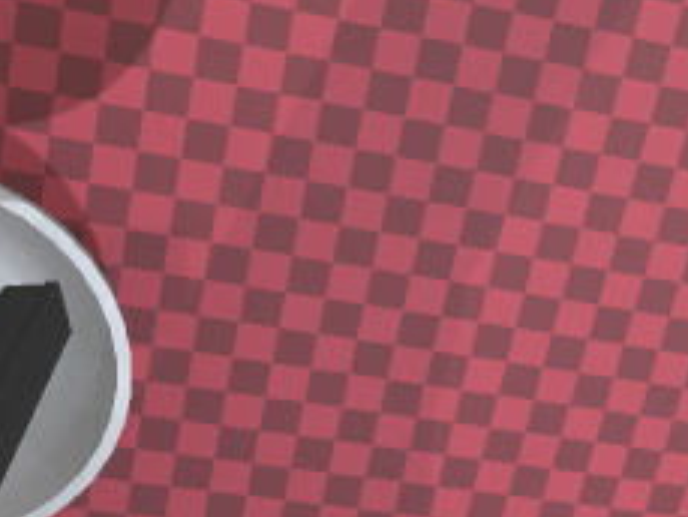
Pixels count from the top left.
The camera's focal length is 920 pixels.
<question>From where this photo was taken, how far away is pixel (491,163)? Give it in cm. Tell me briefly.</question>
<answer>Roughly 21.2 cm from the viewpoint.</answer>
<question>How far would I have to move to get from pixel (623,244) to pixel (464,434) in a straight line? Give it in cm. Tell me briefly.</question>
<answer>Around 6.4 cm, point to point.</answer>
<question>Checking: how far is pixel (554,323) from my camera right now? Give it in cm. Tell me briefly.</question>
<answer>I'd say 22.9 cm.</answer>
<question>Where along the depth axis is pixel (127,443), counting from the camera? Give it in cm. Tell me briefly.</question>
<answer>It's 24.2 cm away.</answer>
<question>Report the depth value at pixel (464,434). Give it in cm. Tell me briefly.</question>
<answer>It's roughly 24.1 cm from the lens.</answer>
